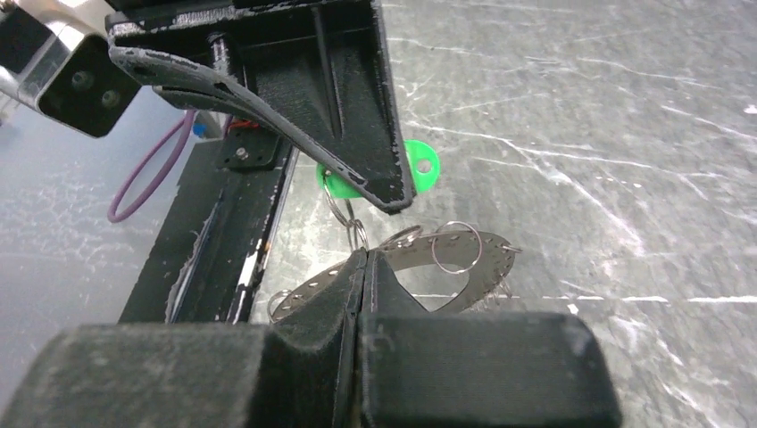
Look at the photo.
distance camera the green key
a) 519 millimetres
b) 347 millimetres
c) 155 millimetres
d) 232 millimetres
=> c
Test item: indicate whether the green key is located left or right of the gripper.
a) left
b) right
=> b
